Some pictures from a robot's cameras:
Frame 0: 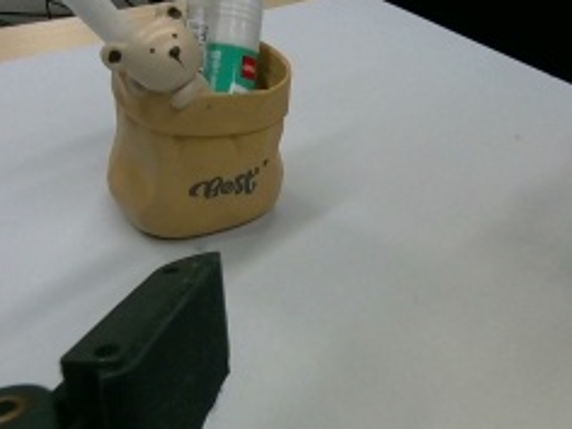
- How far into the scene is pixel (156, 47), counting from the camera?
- 20.4 cm.
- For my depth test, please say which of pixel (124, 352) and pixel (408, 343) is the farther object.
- Pixel (408, 343).
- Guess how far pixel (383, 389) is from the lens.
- 21.1 cm.
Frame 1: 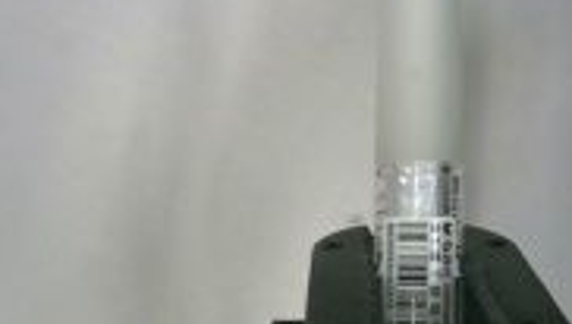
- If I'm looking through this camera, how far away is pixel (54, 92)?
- 17.6 cm.
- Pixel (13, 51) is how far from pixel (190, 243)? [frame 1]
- 6.6 cm.
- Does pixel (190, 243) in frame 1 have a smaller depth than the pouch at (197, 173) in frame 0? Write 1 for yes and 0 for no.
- 1
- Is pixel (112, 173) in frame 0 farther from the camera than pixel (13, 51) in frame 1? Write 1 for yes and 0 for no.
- 1
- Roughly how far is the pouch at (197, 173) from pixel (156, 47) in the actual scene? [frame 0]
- 5.7 cm.
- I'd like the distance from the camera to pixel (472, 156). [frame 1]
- 17.2 cm.
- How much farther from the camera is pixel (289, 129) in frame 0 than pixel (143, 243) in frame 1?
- 20.0 cm.
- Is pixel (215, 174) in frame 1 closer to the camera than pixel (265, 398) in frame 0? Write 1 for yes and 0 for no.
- 1
